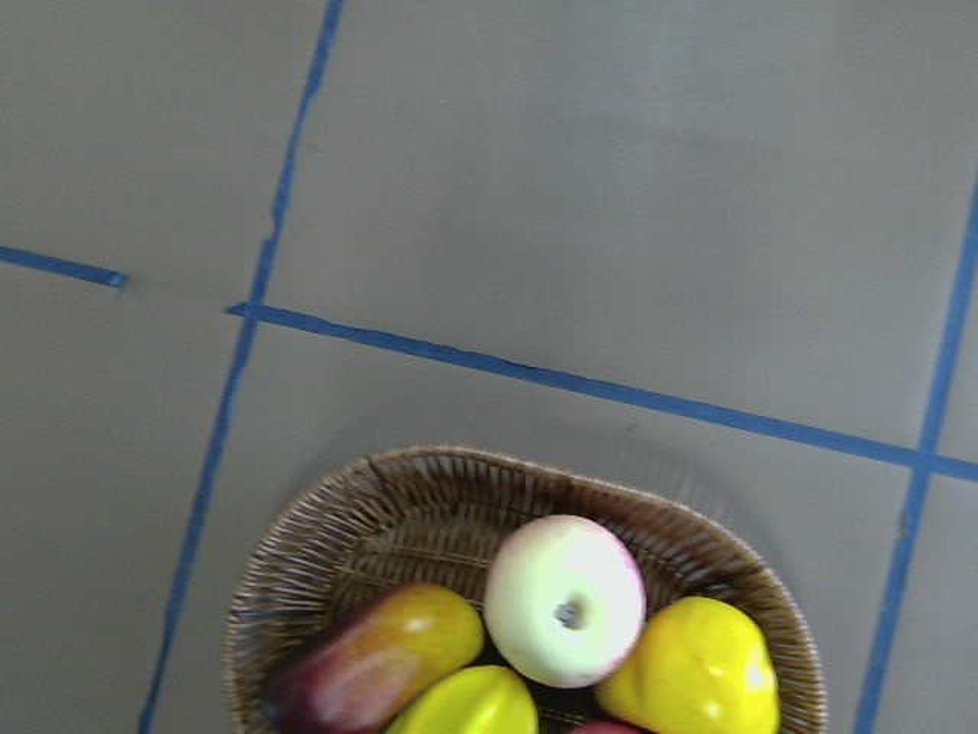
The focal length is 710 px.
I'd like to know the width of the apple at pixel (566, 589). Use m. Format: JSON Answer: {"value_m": 0.074}
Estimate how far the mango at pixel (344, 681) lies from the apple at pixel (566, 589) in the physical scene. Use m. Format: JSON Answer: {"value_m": 0.120}
